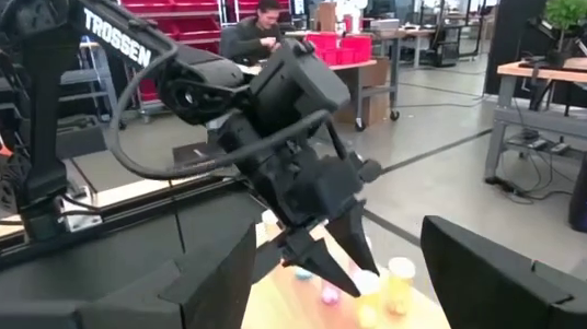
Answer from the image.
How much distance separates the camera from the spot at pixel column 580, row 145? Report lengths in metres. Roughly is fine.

2.2

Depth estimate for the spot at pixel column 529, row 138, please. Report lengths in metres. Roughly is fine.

2.5

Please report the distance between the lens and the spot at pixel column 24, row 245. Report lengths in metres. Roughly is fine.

0.6

